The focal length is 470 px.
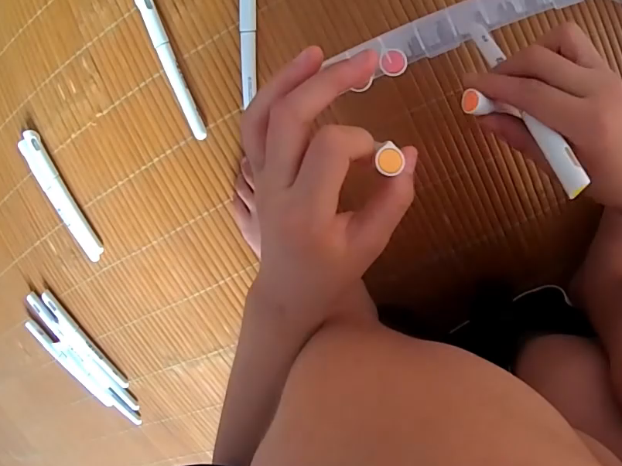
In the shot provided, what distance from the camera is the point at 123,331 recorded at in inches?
17.82

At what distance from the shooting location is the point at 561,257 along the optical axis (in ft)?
1.178

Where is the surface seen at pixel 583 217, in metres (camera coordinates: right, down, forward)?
(0.227, -0.012, 0.349)

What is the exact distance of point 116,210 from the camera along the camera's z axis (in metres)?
0.397

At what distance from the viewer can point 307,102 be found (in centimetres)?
17.2

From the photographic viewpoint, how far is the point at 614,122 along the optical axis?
17.6 centimetres

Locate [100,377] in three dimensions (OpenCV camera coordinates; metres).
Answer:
(-0.244, 0.161, 0.483)

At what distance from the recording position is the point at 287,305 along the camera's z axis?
0.737 ft

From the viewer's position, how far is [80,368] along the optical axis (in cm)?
48.2

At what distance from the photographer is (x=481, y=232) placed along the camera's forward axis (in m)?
0.360

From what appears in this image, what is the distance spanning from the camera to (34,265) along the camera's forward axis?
44.8cm
